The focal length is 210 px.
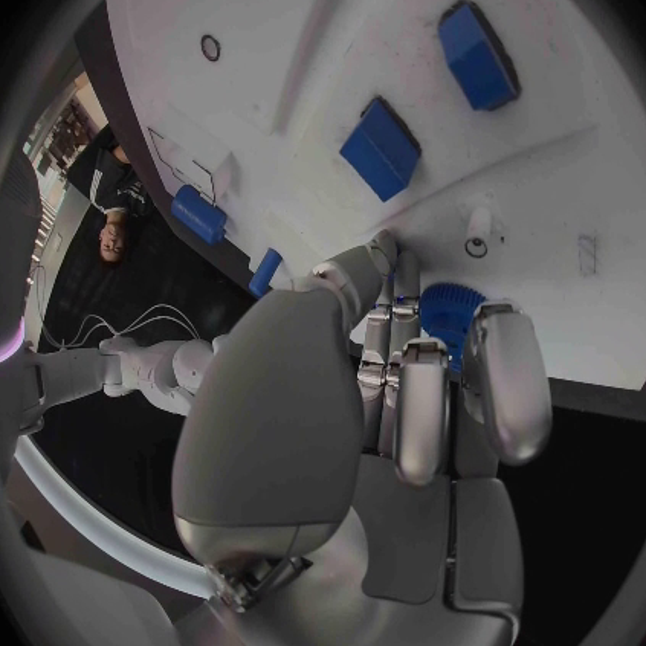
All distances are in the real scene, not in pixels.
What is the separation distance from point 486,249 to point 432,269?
0.175 feet

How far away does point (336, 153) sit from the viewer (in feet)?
0.26

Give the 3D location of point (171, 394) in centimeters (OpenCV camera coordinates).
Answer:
(-28.2, 10.3, 31.9)

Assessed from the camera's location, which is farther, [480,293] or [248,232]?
[248,232]

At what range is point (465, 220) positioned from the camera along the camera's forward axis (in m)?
0.07

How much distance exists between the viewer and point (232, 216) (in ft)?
0.67

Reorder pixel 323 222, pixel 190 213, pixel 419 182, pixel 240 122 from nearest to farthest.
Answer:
pixel 419 182
pixel 240 122
pixel 323 222
pixel 190 213

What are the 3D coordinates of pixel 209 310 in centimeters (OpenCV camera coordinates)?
(-58.3, -5.4, 98.5)

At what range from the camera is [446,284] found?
114 millimetres

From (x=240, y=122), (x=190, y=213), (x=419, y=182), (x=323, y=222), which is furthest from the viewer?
(x=190, y=213)

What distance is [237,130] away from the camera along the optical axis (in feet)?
0.33

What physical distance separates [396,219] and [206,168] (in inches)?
4.91

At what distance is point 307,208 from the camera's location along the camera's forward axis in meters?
0.13

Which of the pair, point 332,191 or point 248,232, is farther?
point 248,232

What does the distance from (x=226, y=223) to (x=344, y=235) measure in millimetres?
171

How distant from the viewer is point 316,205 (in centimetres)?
12.5

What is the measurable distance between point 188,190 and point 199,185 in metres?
0.06

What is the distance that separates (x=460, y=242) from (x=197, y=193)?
9.51 inches

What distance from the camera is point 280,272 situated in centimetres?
23.0

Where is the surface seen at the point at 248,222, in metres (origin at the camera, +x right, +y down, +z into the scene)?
(-0.078, -0.083, 0.198)

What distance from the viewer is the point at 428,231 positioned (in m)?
0.09

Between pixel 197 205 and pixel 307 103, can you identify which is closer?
pixel 307 103

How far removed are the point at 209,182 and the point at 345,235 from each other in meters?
0.10
